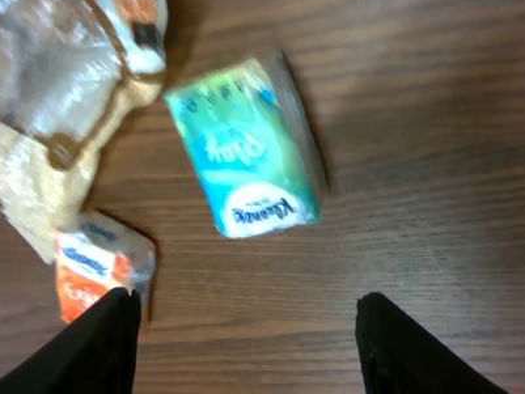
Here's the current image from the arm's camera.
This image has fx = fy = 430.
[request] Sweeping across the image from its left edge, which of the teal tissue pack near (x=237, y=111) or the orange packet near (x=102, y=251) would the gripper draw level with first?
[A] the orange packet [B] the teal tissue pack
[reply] [A]
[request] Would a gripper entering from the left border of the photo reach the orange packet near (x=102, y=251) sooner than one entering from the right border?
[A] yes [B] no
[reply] [A]
